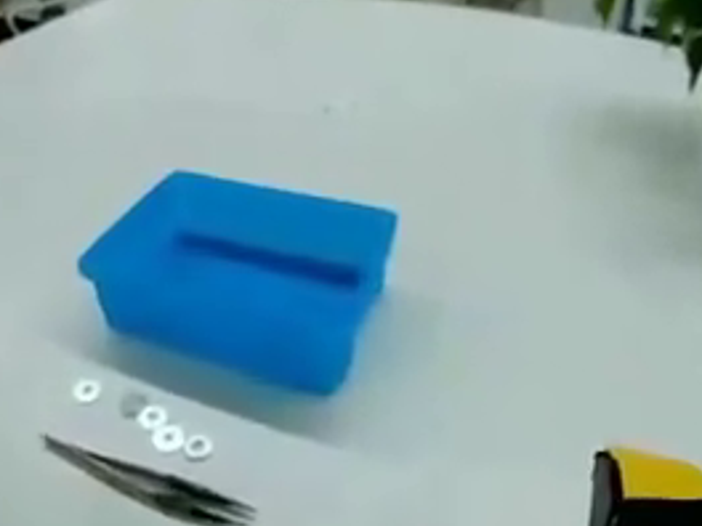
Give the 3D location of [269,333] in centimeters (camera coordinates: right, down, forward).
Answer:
(-4.1, 3.6, 28.4)

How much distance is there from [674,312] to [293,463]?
0.936ft

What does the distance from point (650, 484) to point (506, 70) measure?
2.370 ft

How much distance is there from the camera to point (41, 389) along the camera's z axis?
11.33 inches

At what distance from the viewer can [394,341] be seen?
1.123 ft

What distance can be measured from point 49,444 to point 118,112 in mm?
432

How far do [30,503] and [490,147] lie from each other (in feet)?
1.61

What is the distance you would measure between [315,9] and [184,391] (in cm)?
83.5

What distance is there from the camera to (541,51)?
0.80 m

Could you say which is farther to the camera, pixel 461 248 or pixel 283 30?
pixel 283 30

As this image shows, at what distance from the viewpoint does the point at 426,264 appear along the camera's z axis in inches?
15.76

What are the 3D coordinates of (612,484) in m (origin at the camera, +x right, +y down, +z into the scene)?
(0.049, 0.042, 0.091)

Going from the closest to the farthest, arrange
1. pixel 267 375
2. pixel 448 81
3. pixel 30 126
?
pixel 267 375
pixel 30 126
pixel 448 81

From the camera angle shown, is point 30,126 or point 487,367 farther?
point 30,126

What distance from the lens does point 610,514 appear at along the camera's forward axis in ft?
0.28

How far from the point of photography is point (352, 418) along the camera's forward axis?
0.970ft

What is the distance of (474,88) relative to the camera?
2.183 feet

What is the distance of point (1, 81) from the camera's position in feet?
2.20

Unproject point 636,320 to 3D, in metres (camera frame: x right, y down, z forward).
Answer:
(0.200, 0.045, 0.358)

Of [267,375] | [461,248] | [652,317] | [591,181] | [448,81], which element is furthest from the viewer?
[448,81]

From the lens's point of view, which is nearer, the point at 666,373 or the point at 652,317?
the point at 666,373

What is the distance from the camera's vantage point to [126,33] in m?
0.83

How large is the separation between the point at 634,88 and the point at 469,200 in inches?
17.10
